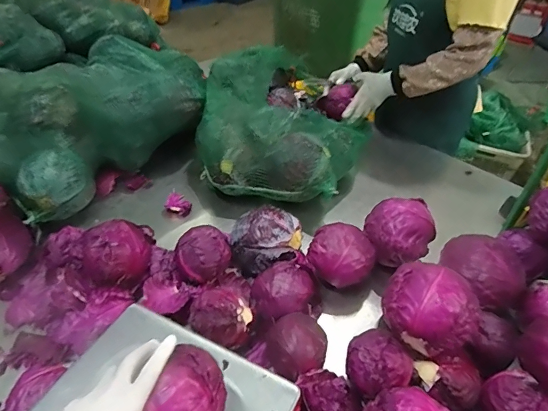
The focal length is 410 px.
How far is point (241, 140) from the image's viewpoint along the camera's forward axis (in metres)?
0.981

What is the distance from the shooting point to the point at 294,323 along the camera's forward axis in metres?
0.649

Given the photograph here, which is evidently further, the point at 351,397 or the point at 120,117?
the point at 120,117

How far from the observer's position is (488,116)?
7.268 ft

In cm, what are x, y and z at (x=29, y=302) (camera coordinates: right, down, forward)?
(-44.6, 17.6, 74.7)

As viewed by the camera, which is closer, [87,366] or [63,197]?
[87,366]

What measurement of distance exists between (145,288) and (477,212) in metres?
0.838

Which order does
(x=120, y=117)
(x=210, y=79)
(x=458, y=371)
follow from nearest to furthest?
(x=458, y=371)
(x=120, y=117)
(x=210, y=79)

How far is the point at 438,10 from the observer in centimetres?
112.6

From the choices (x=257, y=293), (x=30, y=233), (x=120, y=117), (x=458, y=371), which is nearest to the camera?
(x=458, y=371)

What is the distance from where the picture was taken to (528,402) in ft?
1.906

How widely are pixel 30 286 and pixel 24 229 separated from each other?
0.137 meters

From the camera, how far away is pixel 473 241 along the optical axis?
763 mm

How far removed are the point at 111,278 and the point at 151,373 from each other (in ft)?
1.170

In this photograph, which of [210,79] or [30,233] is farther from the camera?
[210,79]

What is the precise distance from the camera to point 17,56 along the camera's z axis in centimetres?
126.2

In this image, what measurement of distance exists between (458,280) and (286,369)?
28.6 cm

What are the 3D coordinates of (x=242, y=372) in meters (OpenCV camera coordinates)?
(-0.044, 0.233, 0.573)

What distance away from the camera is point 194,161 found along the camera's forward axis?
1124mm

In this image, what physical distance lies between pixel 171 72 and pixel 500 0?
85.2cm

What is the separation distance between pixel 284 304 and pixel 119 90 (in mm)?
666

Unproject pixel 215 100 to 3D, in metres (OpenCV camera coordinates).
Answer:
(-0.167, -0.299, 1.165)

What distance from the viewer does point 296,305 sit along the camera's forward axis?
2.329 ft
